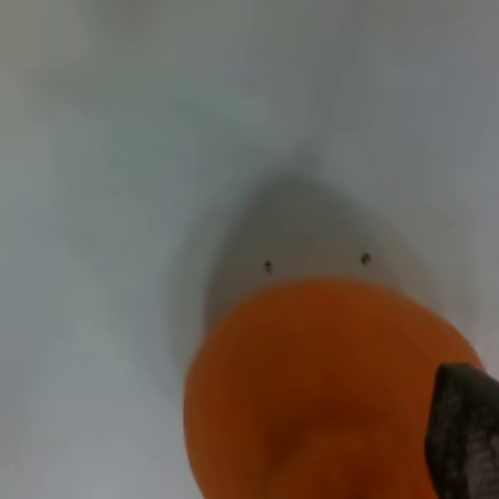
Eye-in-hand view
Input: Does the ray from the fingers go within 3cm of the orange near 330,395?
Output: No
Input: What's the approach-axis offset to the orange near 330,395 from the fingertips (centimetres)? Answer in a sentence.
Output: That'd be 4.3cm.
